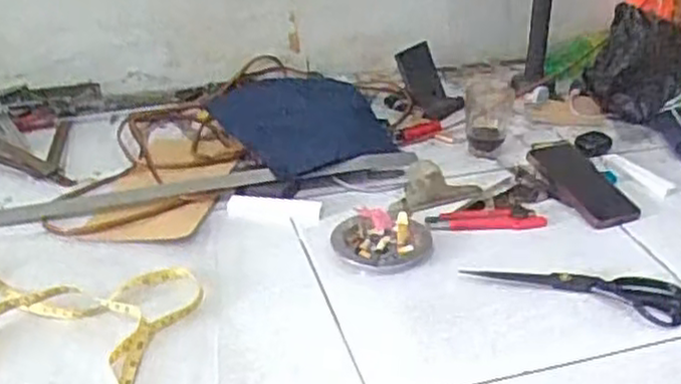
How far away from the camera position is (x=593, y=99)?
1.269 m

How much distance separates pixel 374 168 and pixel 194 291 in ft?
1.084

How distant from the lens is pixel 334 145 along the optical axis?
40.19 inches

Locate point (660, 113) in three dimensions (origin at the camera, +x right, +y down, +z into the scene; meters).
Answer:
(0.531, -0.132, 1.232)

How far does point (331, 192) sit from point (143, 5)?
434mm

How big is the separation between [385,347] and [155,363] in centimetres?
21.7

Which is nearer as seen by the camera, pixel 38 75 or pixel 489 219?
pixel 489 219

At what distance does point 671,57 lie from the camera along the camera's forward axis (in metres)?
1.224

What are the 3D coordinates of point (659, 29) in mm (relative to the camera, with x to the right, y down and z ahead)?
(511, -260, 1197)

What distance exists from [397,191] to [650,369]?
1.332 ft

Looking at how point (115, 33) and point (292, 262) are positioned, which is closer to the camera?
point (292, 262)

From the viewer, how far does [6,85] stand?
3.891 feet

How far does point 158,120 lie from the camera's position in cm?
117.1

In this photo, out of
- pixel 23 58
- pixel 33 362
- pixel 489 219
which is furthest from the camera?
pixel 23 58

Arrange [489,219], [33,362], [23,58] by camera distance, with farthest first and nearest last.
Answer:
[23,58] → [489,219] → [33,362]

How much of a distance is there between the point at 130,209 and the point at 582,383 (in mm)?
570

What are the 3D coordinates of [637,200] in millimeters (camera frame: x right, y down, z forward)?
(398, 11, 990)

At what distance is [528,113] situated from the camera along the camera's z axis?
1237mm

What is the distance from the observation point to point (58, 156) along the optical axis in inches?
43.01

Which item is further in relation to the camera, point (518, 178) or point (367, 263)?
point (518, 178)

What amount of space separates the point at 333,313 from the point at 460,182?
1.083 ft

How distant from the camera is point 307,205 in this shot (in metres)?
0.973

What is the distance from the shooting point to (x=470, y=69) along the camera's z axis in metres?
1.399
